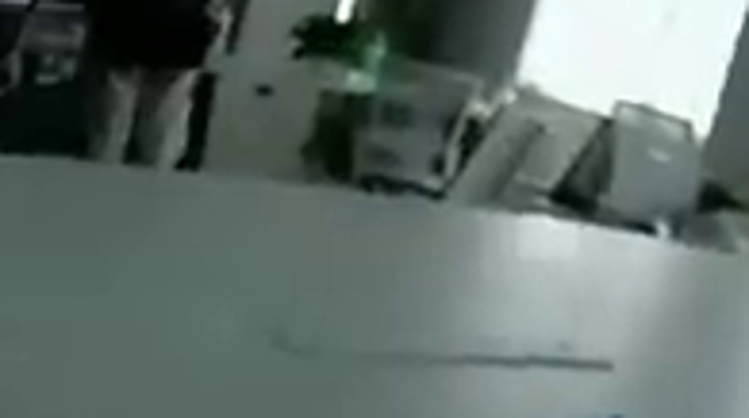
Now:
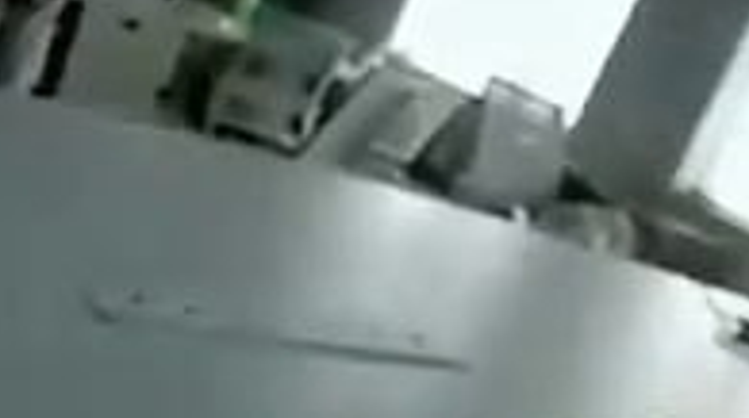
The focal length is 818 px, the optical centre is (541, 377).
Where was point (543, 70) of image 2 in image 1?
[664, 88]
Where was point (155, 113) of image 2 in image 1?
[302, 171]
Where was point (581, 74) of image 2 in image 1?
[708, 86]
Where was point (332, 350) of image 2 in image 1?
[490, 359]
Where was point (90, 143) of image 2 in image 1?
[252, 207]
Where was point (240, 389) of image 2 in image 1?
[416, 393]
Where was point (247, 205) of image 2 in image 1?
[404, 245]
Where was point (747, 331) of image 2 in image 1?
out of view
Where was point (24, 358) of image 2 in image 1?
[239, 382]
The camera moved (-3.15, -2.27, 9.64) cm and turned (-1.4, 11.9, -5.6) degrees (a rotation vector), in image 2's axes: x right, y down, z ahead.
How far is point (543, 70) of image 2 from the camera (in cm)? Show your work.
Match in image 1: (664, 88)
Lens distortion: too large to triangulate
Depth ~ 354.2 cm
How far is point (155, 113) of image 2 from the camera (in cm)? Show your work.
Match in image 1: (302, 171)
Lens distortion: too large to triangulate
Depth ~ 282.8 cm
